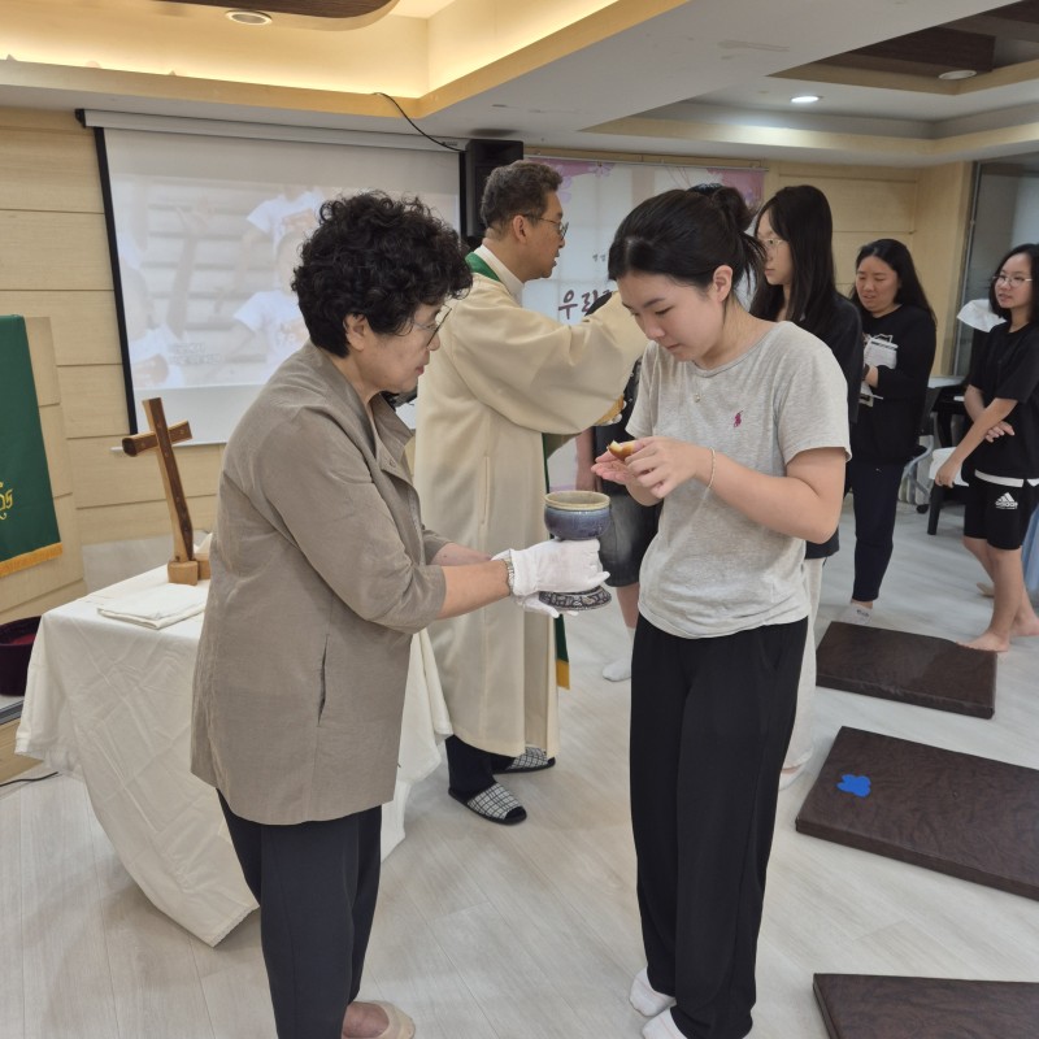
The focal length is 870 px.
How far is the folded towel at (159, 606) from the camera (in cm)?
184.2
